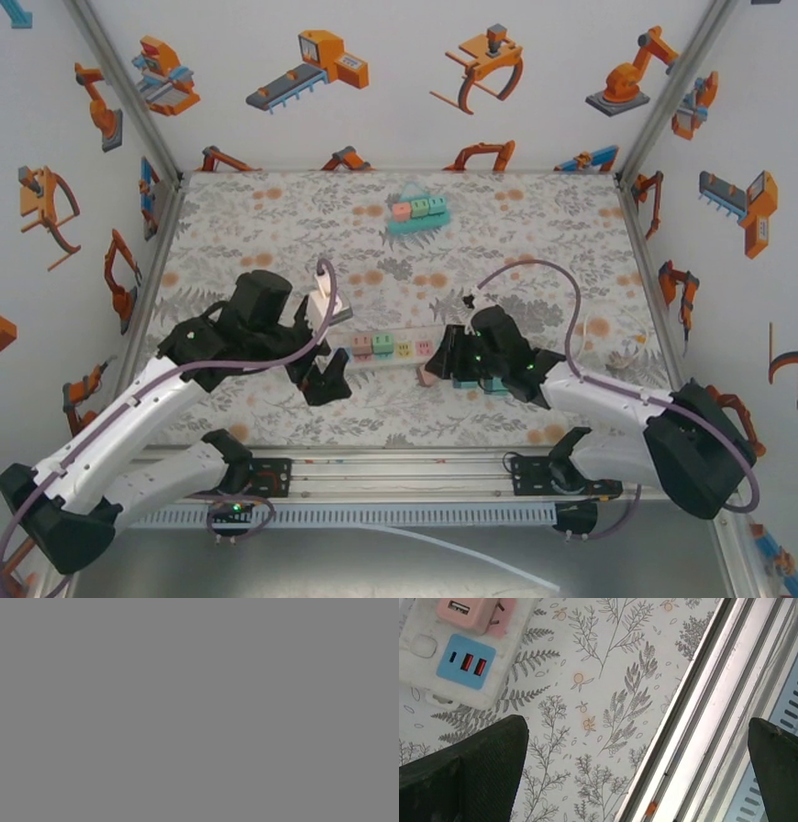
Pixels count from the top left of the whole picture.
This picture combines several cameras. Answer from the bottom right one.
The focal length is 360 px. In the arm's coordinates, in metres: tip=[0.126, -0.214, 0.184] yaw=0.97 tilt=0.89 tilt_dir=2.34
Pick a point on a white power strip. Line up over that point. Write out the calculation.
White power strip: pixel (451, 649)
Going straight down, the gripper lands at: (590, 698)
Error right in the picture: about -0.107 m
Error up in the picture: about 0.039 m
Picture right, in the arm's axes = (cos(yaw), sin(yaw)) = (cos(0.97), sin(0.97)) = (0.565, 0.825)
Picture up, in the arm's axes = (-sin(yaw), cos(yaw)) = (-0.825, 0.565)
Move = error right * picture right + error up * picture up = -0.107 * (0.565, 0.825) + 0.039 * (-0.825, 0.565) = (-0.093, -0.066) m
New position = tip + move = (0.126, -0.214) + (-0.093, -0.066) = (0.033, -0.280) m
Length of the move = sqrt((-0.093)^2 + (-0.066)^2) = 0.114 m
Lined up before moving (within 0.02 m)? 0.114 >= 0.02, so no
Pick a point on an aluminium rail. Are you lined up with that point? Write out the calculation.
Aluminium rail: pixel (738, 688)
Going straight down, the gripper lands at: (590, 698)
Error right in the picture: about 0.149 m
Error up in the picture: about 0.007 m
Picture right, in the arm's axes = (cos(yaw), sin(yaw)) = (cos(0.97), sin(0.97)) = (0.565, 0.825)
Picture up, in the arm's axes = (-sin(yaw), cos(yaw)) = (-0.825, 0.565)
Move = error right * picture right + error up * picture up = 0.149 * (0.565, 0.825) + 0.007 * (-0.825, 0.565) = (0.078, 0.127) m
New position = tip + move = (0.126, -0.214) + (0.078, 0.127) = (0.204, -0.087) m
Length of the move = sqrt(0.078^2 + 0.127^2) = 0.149 m
Lined up (within 0.02 m)? 0.149 >= 0.02, so no
